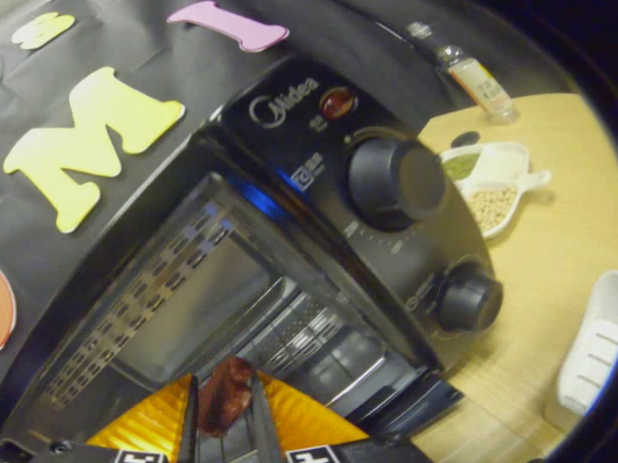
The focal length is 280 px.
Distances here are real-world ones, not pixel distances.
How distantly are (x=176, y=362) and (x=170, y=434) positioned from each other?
0.26 meters

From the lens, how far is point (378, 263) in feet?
0.30

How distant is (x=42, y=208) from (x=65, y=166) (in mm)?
108

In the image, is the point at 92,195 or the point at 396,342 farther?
the point at 92,195

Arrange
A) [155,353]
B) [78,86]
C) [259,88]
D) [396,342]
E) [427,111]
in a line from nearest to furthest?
[259,88] → [396,342] → [155,353] → [78,86] → [427,111]

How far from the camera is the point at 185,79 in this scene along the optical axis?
462mm

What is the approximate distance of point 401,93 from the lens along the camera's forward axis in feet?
2.08

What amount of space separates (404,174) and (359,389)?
126 millimetres

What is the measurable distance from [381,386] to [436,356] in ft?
0.12

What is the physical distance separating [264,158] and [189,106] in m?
0.51

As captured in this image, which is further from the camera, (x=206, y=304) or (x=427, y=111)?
(x=427, y=111)

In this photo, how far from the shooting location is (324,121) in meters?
0.08

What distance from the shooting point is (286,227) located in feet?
0.30

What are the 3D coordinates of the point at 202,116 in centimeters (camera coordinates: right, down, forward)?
(-18.1, -25.8, 46.7)

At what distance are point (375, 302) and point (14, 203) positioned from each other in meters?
0.65

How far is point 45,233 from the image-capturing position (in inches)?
13.87

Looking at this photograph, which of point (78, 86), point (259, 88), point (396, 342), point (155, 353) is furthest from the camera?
point (78, 86)

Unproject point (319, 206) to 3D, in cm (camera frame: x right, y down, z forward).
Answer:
(0.3, -0.8, 8.3)

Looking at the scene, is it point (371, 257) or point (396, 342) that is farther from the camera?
point (396, 342)

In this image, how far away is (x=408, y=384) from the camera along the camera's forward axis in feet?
0.39

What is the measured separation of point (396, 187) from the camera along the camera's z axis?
0.08m

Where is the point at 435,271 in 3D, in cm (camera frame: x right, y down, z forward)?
(5.0, 1.5, 9.8)

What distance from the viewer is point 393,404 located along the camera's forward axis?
115mm
